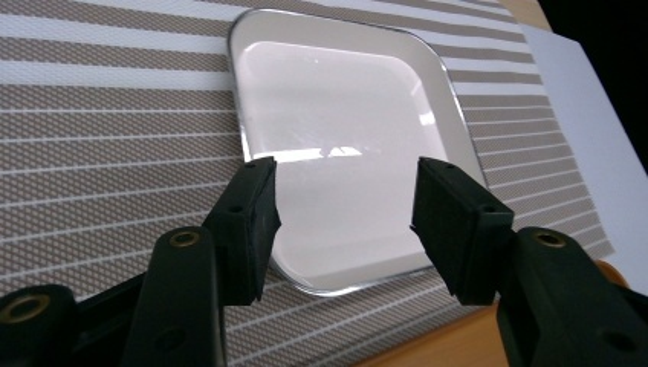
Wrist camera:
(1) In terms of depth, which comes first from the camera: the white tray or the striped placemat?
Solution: striped placemat
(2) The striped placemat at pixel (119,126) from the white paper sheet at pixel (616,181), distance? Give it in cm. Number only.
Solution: 43.1
